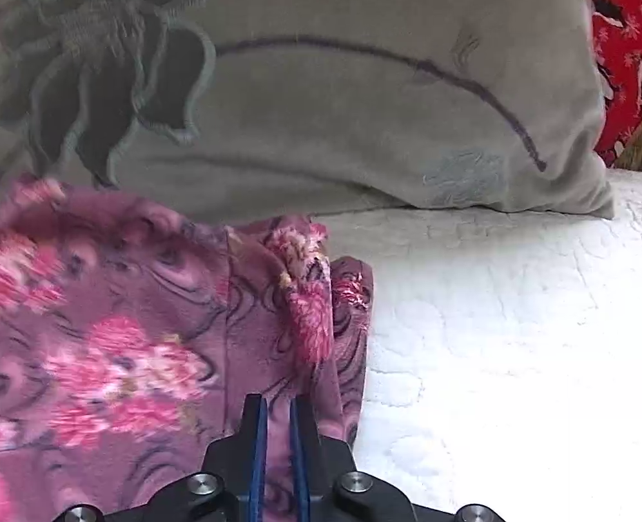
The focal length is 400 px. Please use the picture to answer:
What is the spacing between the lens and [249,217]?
0.212 meters

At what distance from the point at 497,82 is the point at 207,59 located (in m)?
0.139

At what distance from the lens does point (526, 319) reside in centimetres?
16.8

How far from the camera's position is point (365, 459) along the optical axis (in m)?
0.132

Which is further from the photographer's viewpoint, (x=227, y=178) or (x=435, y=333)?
(x=227, y=178)

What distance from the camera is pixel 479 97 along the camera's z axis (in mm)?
168

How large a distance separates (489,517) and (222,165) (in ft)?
0.611

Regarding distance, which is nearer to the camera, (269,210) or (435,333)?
(435,333)

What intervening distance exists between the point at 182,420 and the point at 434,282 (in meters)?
0.129

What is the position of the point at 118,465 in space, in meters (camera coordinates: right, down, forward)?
(-0.058, 0.060, 0.094)

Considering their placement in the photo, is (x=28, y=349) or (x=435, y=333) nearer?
(x=28, y=349)

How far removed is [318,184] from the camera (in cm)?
20.5

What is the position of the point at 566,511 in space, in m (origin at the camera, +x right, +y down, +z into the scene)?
(0.099, 0.091, 0.108)

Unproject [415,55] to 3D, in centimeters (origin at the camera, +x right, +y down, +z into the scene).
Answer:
(4.5, -9.4, 16.1)

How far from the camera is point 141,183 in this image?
199 millimetres

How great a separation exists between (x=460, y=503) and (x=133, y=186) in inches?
8.59

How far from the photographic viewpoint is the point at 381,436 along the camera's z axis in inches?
5.45

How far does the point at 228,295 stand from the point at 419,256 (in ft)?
0.337

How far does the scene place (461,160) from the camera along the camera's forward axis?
0.628ft

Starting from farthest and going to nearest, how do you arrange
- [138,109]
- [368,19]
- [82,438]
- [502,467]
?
[138,109] → [368,19] → [502,467] → [82,438]

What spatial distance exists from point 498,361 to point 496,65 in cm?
13.4

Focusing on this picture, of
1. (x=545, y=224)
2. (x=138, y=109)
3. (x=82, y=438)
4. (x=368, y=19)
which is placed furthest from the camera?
(x=545, y=224)

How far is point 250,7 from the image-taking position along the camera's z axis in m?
0.159
